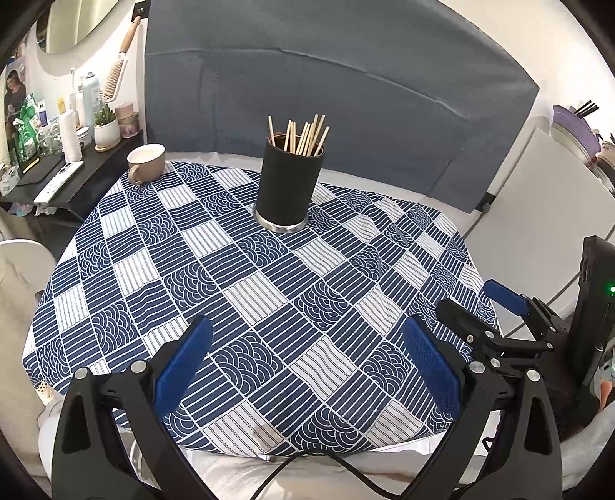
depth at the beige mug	41.6 cm.
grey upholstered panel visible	Yep.
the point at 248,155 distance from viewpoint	62.0 cm.
